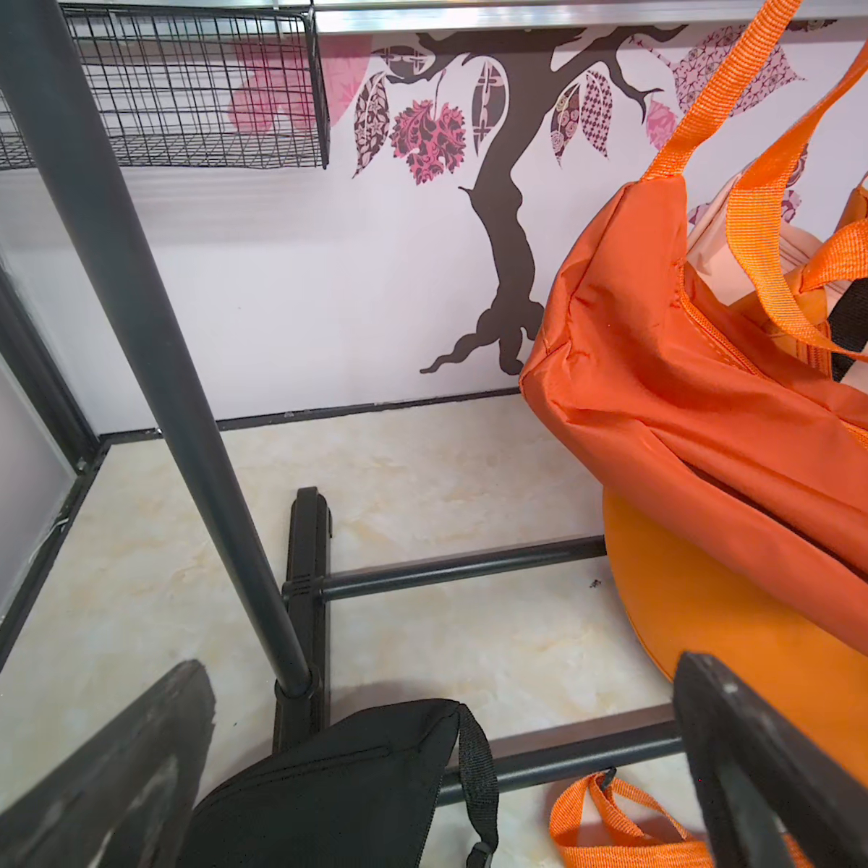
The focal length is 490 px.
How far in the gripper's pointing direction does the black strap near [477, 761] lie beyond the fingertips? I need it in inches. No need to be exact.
5
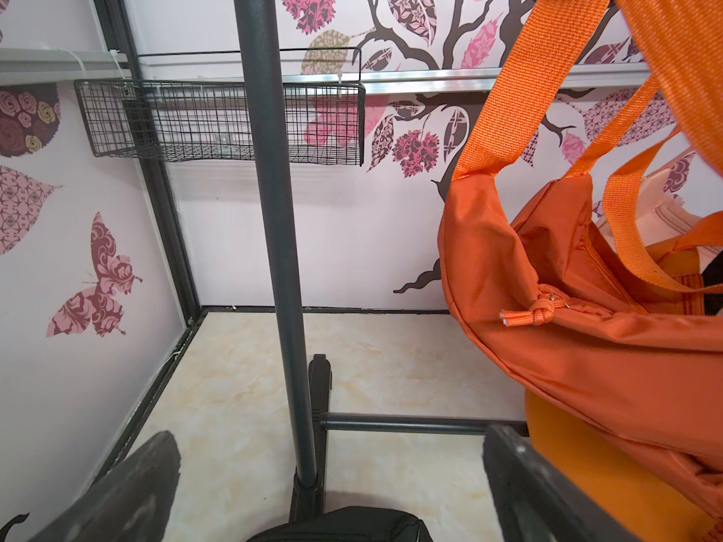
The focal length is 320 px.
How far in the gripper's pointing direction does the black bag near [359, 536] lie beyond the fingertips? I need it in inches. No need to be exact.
4
